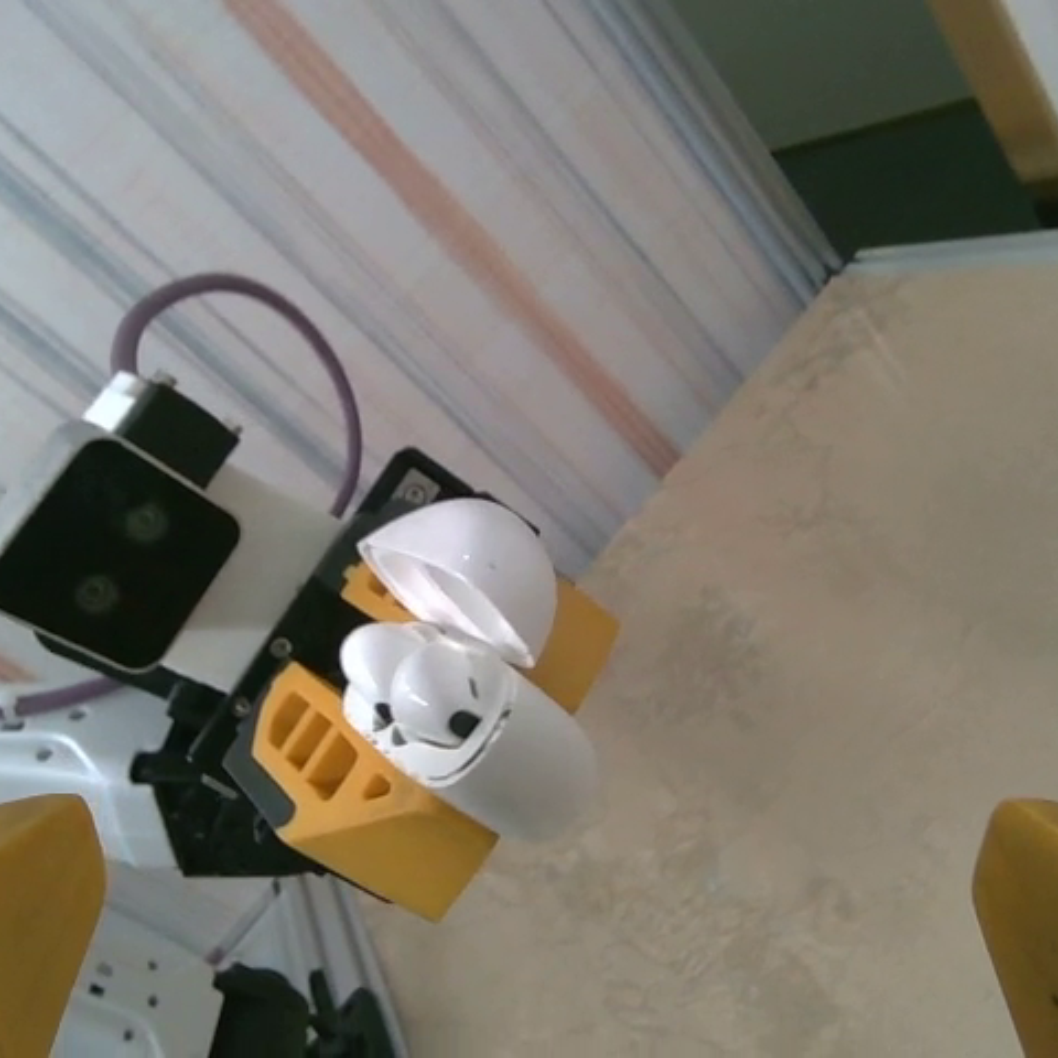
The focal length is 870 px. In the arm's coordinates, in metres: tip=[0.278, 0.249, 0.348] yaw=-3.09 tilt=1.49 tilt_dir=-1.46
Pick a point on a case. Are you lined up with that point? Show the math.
Case: at (503, 750)
Spot straight below the gripper: below the picture
Error right in the picture ≈ -0.008 m
Error up in the picture ≈ 0.020 m
Picture right, in the arm's axes = (cos(yaw), sin(yaw)) = (cos(-3.09), sin(-3.09)) = (-0.999, -0.052)
Picture up, in the arm's axes = (-sin(yaw), cos(yaw)) = (0.052, -0.999)
Move = error right × picture right + error up × picture up = -0.008 × (-0.999, -0.052) + 0.020 × (0.052, -0.999) = (0.009, -0.020) m
Goal = tip + move = (0.278, 0.249) + (0.009, -0.020) = (0.287, 0.229) m
Distance to move = √(0.009² + (-0.020)²) = 0.022 m
Lined up (within 0.02 m)? 0.022 ≥ 0.02, so no
